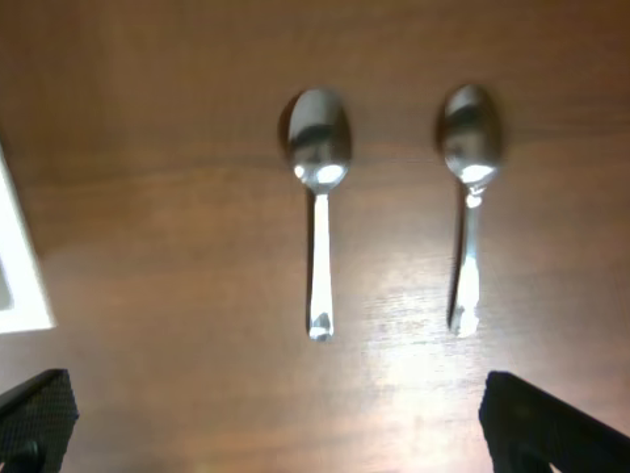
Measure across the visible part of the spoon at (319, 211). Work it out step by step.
Actual span ~ 18.7 cm
Endpoints: (319, 88), (319, 340)
Apparent span = 340 - 88 = 252 px
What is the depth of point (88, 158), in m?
0.280
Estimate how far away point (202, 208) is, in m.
0.295
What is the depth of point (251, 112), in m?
0.273
